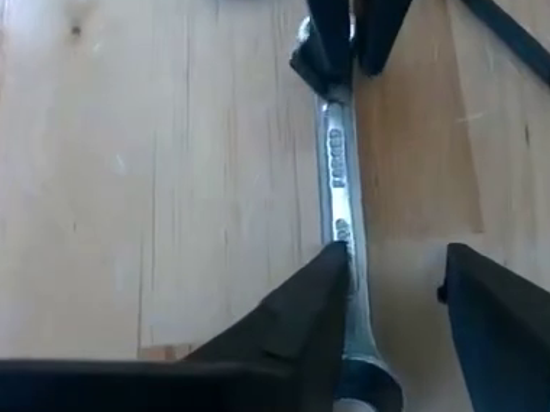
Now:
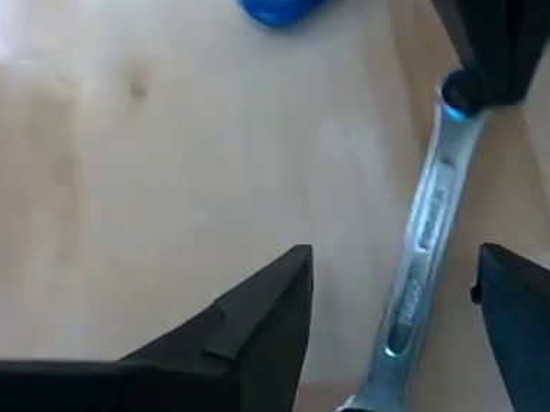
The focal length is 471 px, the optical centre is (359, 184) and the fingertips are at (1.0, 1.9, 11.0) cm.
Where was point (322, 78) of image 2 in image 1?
[262, 37]
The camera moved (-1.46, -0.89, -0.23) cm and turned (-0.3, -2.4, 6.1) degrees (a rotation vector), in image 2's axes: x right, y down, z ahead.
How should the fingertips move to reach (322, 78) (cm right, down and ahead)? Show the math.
Same point in image 1: (262, 37)
Lens distortion: small
Without the rotation = (262, 37) rotated by (0.3, 2.4, -6.1) degrees = (267, 46)
Disparity in x = 267 − 322 = -55 px
Pixels from centre = 267 − 359 = -92 px
Depth = (focal length × move right − pixels from centre × move ahead) / disparity = (471 × (-1.46) − (-92) × (-0.23)) / (-55) = (-687.66 − 21.16) / (-55) = -708.82 / (-55) = 12.9 cm
Right of the camera = (x − centre x) × depth / focal length = (322 − 359) × 12.9 / 471 = -1.0 cm
Down from the camera = (y − centre y) × depth / focal length = (78 − 184) × 12.9 / 471 = -2.9 cm
Offset = (right, down, depth) − fingertips = (-1.0, -2.9, 12.9) − (1.0, 1.9, 11.0) = (-2.0, -4.8, 1.9) cm
If I closed now, would that point be between the fingertips? no
